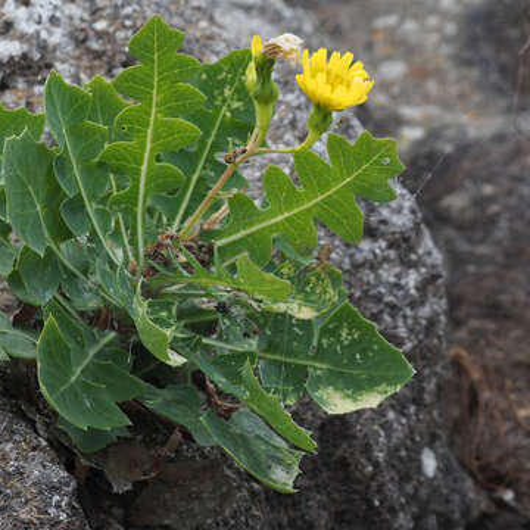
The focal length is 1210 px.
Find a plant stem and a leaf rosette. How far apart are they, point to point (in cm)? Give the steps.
Plant stem: at (221, 183), depth ≈ 51.4 cm
Leaf rosette: at (161, 259), depth ≈ 53.9 cm
Gap across the image ≈ 4.1 cm
Depth gap = 53.9 - 51.4 = 2.5 cm
Total distance = √(gap across the image² + depth gap²) = √(4.1² + 2.5²) = 4.8 cm
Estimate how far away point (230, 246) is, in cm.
54.1
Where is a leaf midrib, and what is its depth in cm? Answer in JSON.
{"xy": [147, 155], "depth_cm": 52.2}
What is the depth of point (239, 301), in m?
0.527
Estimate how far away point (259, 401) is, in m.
0.490
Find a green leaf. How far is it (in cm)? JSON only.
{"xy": [153, 119], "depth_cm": 51.6}
